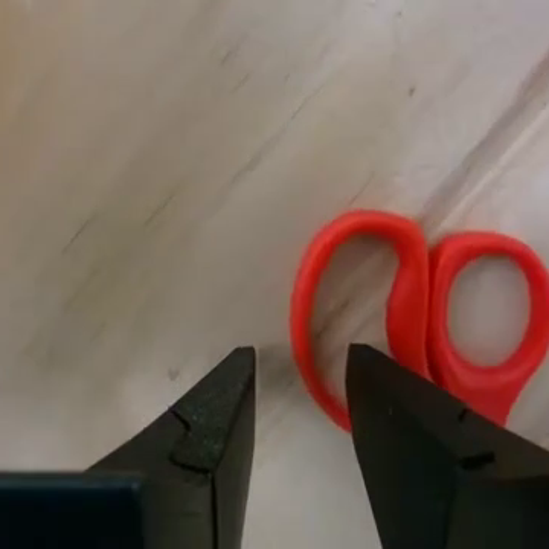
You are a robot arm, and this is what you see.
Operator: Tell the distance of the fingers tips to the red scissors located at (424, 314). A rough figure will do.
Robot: 3 centimeters
